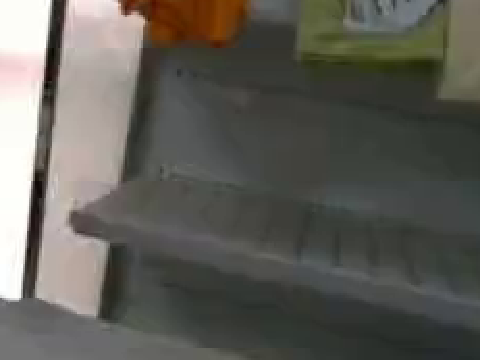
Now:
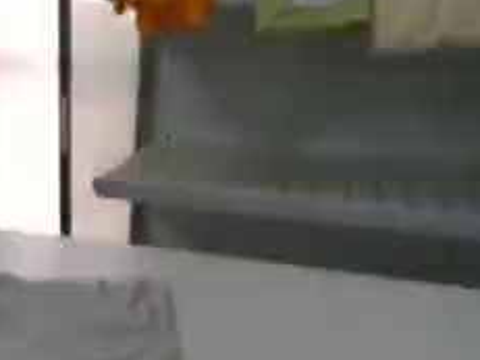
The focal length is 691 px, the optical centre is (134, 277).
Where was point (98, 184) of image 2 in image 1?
[75, 217]
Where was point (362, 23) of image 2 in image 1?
[429, 62]
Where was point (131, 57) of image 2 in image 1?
[129, 72]
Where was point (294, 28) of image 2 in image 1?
[342, 58]
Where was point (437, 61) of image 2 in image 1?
out of view
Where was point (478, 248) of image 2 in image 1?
out of view
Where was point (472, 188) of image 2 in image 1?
out of view
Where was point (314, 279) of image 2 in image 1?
out of view
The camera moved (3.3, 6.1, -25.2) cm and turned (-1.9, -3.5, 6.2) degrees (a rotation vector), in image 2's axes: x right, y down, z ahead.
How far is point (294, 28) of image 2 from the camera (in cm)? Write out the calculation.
Match in image 1: (342, 58)
Lens distortion: small
Corrected for the turn = (342, 58) rotated by (1.9, 3.5, -6.2) degrees = (364, 4)
Shift in x = 364 - 294 = 70 px
Pixels from centre = 364 - 134 = 230 px
Depth = (focal length * move right - pixels from centre * move ahead) / shift = (691 * 3.3 - 230 * (-25.2)) / 70 = (2280.3 - (-5796)) / 70 = 8076.3 / 70 = 115.4 cm
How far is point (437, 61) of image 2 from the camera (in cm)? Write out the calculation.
Match in image 1: out of view, so can't triangulate
Depth by eye ~ 143.9 cm
